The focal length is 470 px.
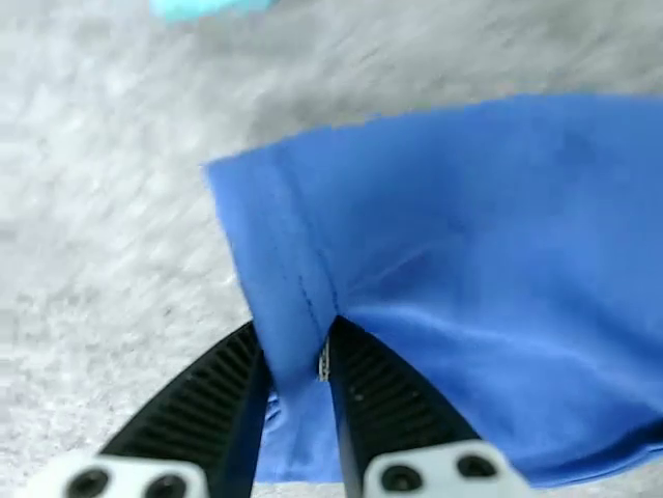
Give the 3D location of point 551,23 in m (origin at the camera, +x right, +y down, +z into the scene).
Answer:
(0.057, -0.054, 0.116)

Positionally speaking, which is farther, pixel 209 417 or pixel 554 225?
pixel 554 225

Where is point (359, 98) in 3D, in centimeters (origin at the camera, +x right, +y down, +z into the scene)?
(1.1, -3.8, 12.3)

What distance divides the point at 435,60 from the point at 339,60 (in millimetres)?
24

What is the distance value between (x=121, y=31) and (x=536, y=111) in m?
0.102

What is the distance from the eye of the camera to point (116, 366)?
16.3 cm

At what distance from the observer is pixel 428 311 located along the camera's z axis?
139 millimetres

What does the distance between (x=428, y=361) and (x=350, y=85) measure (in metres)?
0.088

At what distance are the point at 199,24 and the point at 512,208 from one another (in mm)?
92

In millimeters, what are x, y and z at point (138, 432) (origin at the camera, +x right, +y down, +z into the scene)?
(-33, 34, 86)

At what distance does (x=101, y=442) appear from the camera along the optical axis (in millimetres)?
182

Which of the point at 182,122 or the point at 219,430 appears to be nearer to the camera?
the point at 219,430

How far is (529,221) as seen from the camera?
129 millimetres

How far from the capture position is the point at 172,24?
11.1 centimetres

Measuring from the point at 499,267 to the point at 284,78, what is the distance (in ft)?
0.258

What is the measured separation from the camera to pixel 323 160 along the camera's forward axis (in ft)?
0.397

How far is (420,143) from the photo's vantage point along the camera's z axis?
120mm

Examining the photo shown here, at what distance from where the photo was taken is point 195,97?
4.70 inches

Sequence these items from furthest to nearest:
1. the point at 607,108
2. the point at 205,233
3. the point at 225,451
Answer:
the point at 205,233, the point at 607,108, the point at 225,451

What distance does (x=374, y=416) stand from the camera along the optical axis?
0.293 feet

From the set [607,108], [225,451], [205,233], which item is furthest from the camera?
[205,233]

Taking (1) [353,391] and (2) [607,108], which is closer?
(1) [353,391]

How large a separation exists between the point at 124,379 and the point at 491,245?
0.428 feet
